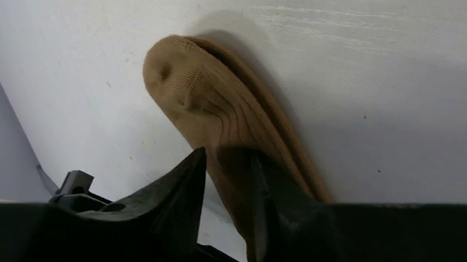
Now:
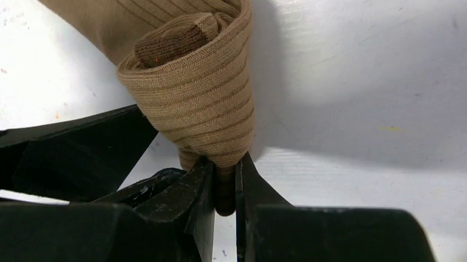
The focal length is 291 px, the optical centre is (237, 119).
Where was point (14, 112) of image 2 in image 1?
[101, 111]
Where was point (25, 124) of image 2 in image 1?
[107, 123]
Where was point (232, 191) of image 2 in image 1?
on the gripper
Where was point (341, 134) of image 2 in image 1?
out of view
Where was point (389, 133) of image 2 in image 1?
out of view
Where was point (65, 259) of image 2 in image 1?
on the gripper
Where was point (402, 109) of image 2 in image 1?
out of view
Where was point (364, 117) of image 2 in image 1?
out of view
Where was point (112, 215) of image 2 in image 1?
on the gripper
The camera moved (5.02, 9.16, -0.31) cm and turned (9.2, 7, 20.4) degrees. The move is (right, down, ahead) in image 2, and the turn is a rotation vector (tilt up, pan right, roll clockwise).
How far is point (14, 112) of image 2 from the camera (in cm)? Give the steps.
Match in image 1: (101, 111)
Lens distortion: small
With the camera's turn undone = (101, 111) rotated by (-9.2, -7, -20.4) degrees = (67, 217)
Parallax in y = 217 − 112 = 105 px
Pixels from centre = 217 − 119 = 98 px
Depth = (focal length × move down − pixels from centre × move ahead) ÷ parallax = (291 × 9.16 − 98 × (-0.31)) ÷ 105 = (2665.56 − (-30.38)) ÷ 105 = 2695.94 ÷ 105 = 25.7 cm
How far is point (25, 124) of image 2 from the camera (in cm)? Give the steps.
Match in image 1: (107, 123)
Lens distortion: small
With the camera's turn undone = (107, 123) rotated by (-9.2, -7, -20.4) degrees = (77, 228)
Parallax in y = 228 − 124 = 104 px
Pixels from centre = 228 − 119 = 109 px
Depth = (focal length × move down − pixels from centre × move ahead) ÷ parallax = (291 × 9.16 − 109 × (-0.31)) ÷ 104 = (2665.56 − (-33.79)) ÷ 104 = 2699.35 ÷ 104 = 26.0 cm
